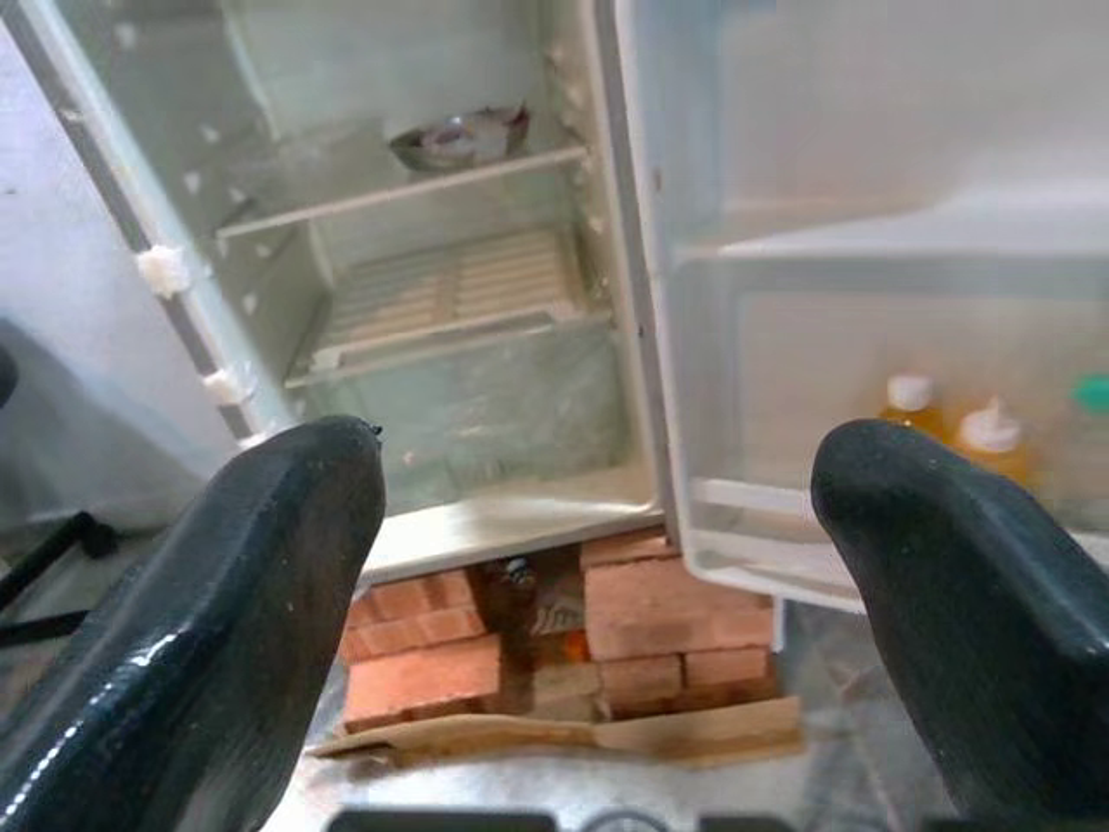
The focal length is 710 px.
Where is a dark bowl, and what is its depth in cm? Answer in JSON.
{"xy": [456, 136], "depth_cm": 69.5}
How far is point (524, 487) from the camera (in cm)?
88.5
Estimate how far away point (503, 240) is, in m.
0.929
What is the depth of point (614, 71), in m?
0.527
